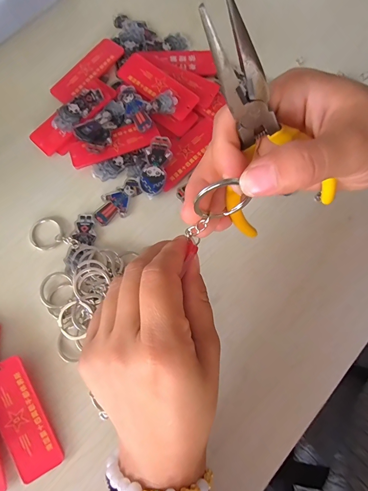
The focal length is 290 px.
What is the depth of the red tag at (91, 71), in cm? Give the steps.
Edge pixels: (57, 100), (117, 44)
Actual span ≈ 8.3 cm
Span in the image = √((117 - 57)² + (100 - 44)²) = 82 px
Distance = focal length × actual span / span in the image = 290 × 8.3 / 82 = 29.4 cm
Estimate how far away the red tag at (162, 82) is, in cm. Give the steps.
Edge pixels: (126, 61), (191, 111)
Actual span ≈ 8.1 cm
Span in the image = √((191 - 126)² + (111 - 61)²) = 82 px
Distance = focal length × actual span / span in the image = 290 × 8.1 / 82 = 28.6 cm
